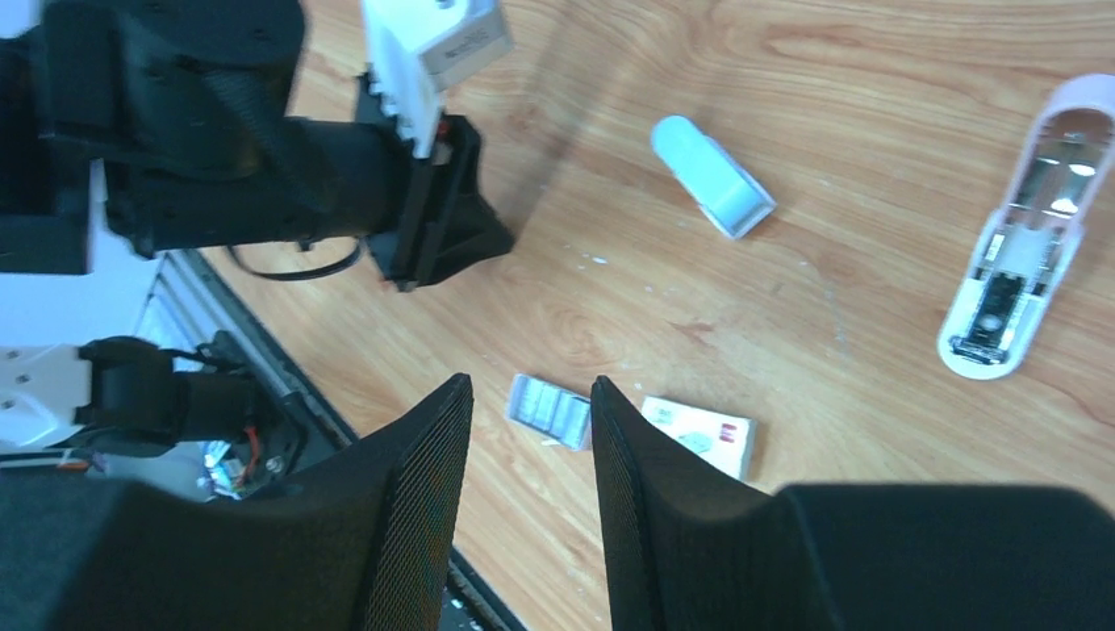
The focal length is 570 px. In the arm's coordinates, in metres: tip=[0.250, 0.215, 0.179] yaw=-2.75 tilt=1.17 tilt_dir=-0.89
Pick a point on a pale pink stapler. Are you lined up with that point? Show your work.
Pale pink stapler: pixel (1027, 251)
Where the gripper would land, going straight down: (727, 410)
Error right in the picture ~ 0.124 m
Error up in the picture ~ 0.055 m
Picture right, in the arm's axes = (cos(yaw), sin(yaw)) = (cos(-2.75), sin(-2.75)) = (-0.924, -0.382)
Picture up, in the arm's axes = (-sin(yaw), cos(yaw)) = (0.382, -0.924)
Move = error right * picture right + error up * picture up = 0.124 * (-0.924, -0.382) + 0.055 * (0.382, -0.924) = (-0.094, -0.098) m
New position = tip + move = (0.250, 0.215) + (-0.094, -0.098) = (0.156, 0.117) m
Length of the move = sqrt((-0.094)**2 + (-0.098)**2) = 0.136 m
Lined up (within 0.02 m)? 0.136 >= 0.02, so no
